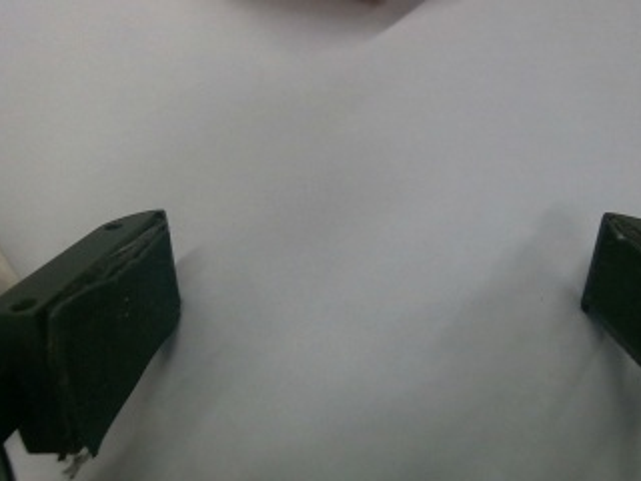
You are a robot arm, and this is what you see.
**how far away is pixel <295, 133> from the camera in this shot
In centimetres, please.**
11.7

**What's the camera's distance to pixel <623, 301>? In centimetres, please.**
7.4

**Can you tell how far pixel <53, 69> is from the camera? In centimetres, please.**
12.9

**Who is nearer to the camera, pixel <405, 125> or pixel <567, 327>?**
pixel <567, 327>

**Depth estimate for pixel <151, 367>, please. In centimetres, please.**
9.4

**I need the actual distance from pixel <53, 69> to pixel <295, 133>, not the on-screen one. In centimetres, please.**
7.3

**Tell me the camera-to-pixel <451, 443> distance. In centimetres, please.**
8.5

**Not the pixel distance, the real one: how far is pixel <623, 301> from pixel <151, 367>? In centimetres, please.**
9.4

